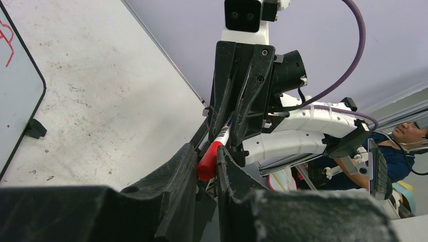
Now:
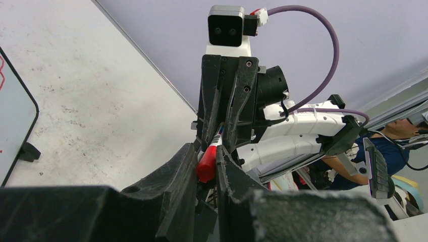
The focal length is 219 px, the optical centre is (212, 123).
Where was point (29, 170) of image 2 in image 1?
[34, 147]
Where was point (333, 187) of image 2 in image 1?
[330, 184]
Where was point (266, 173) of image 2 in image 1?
[266, 166]
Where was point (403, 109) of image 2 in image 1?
[411, 113]
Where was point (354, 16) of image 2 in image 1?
[372, 13]
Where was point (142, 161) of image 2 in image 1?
[146, 145]
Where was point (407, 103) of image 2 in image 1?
[416, 107]
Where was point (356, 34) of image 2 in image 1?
[373, 31]
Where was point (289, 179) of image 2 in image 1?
[288, 174]
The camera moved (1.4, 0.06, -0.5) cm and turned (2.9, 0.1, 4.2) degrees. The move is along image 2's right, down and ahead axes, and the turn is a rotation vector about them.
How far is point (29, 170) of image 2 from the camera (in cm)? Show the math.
Same point in image 1: (34, 147)
Lens distortion: small
Without the rotation = (34, 147) rotated by (-2.9, -0.1, -4.2) degrees = (35, 171)
Shift in x = 35 - 29 = 6 px, too small to triangulate
Depth by eye ~ 33.9 cm
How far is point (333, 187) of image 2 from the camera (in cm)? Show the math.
Same point in image 1: (330, 184)
Lens distortion: small
Without the rotation = (330, 184) rotated by (-2.9, -0.1, -4.2) degrees = (336, 187)
Shift in x = 336 - 333 = 3 px, too small to triangulate
Depth by eye ~ 136.3 cm
